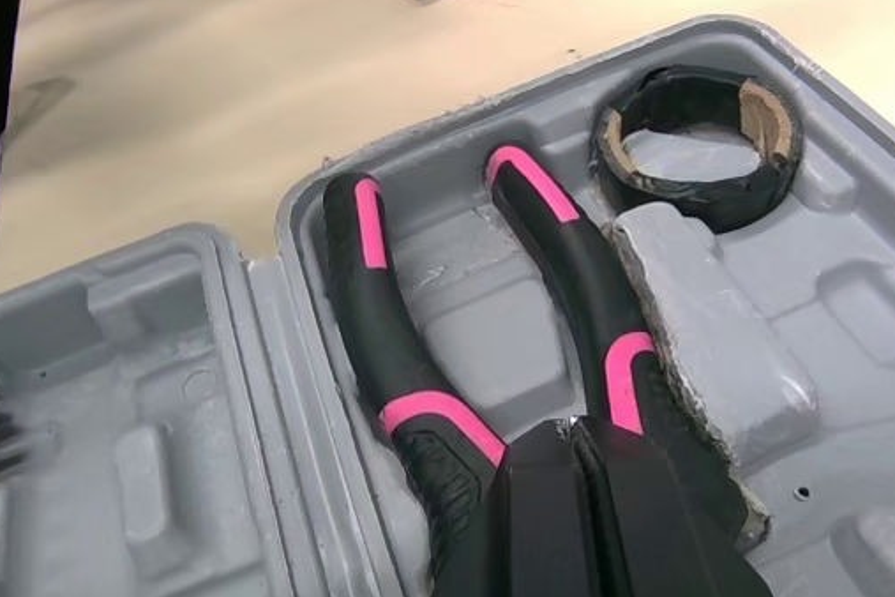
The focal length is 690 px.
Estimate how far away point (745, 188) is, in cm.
13.6
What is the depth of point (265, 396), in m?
0.124
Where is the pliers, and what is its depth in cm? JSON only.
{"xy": [449, 449], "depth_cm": 11.1}
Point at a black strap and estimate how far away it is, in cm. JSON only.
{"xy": [676, 99], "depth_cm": 15.8}
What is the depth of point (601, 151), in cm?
15.0
